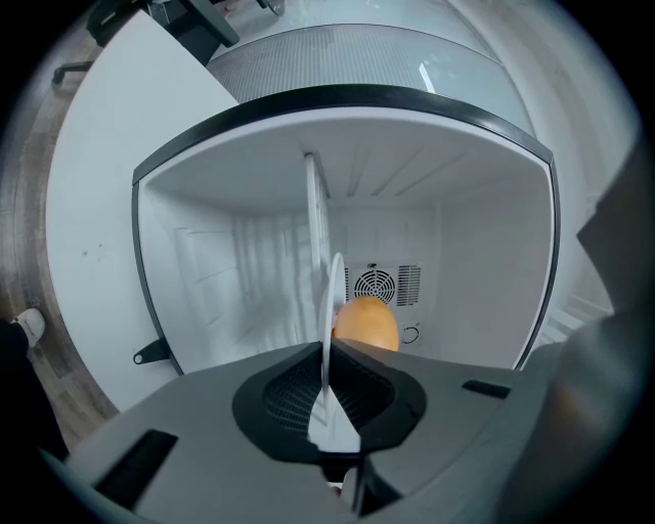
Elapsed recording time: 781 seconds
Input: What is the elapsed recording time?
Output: The elapsed recording time is 781 seconds.
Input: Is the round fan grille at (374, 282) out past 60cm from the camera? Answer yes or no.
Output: No
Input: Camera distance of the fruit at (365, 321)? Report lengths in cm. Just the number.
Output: 11.9
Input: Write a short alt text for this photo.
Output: A wide-angle view from a gripper holding a smooth orange object over an open white bin with a dark rim.
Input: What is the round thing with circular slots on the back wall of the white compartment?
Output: It is a round vent or fan grille.
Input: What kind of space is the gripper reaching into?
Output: An open white box-like compartment
